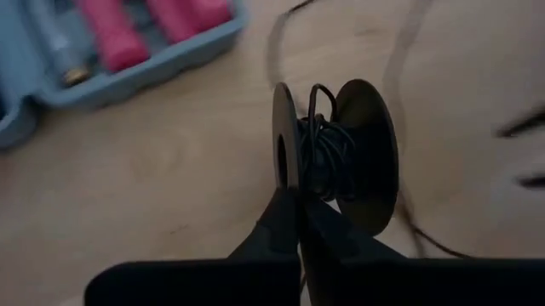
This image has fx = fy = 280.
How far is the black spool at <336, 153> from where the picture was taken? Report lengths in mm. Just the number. 123
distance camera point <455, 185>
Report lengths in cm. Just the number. 17.9
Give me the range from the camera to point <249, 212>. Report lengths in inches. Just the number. 6.3
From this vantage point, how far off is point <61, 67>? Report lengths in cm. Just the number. 14.7
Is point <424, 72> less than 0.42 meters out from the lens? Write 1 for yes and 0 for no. 1
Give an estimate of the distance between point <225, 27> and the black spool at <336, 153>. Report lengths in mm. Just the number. 100
